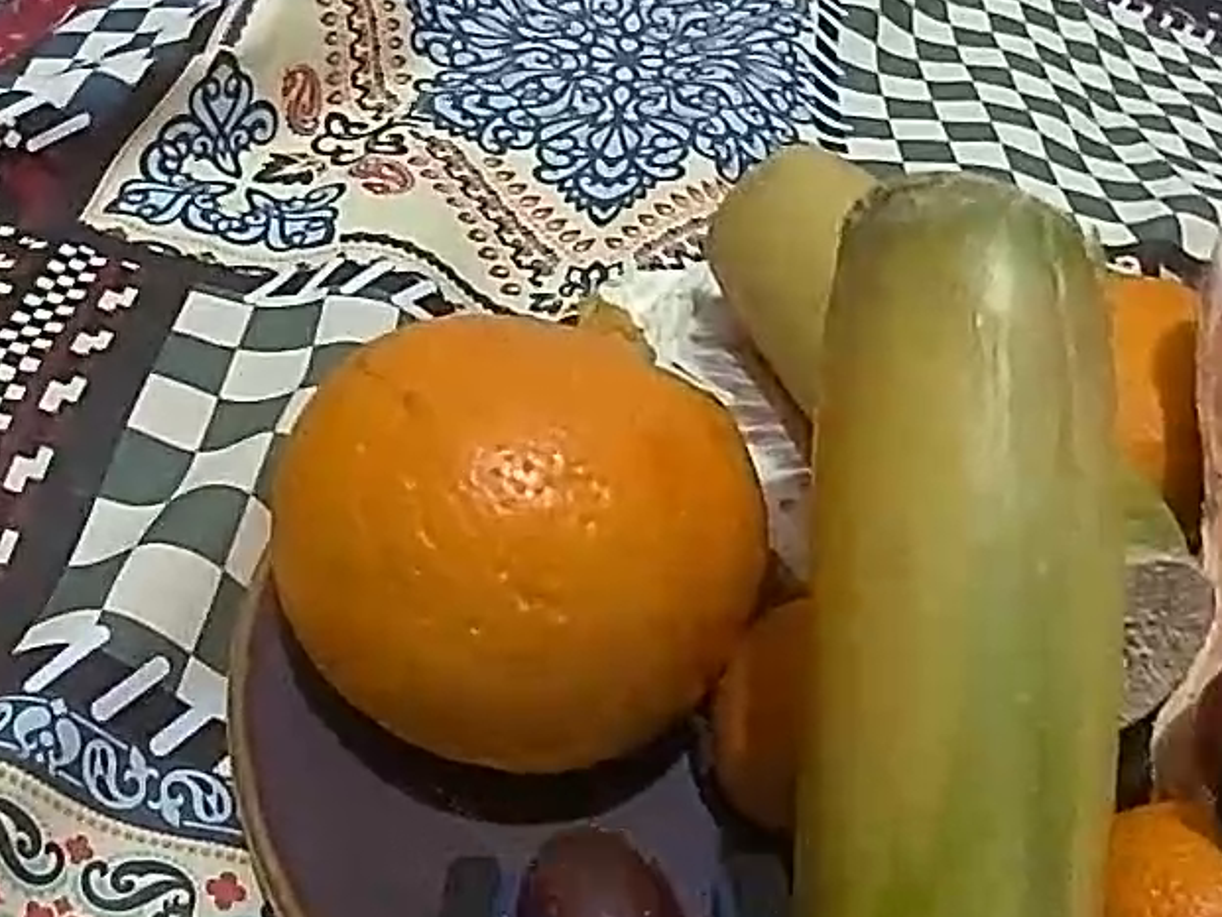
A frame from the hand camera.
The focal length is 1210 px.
Question: Would the brown plate seen at [363, 827] have to move rightward in the picture to reach its centre?
Answer: yes

Question: If the brown plate seen at [363, 827] were slid sideways to the farther side edge of the photo, which edge would it reach, left or right?
Answer: right

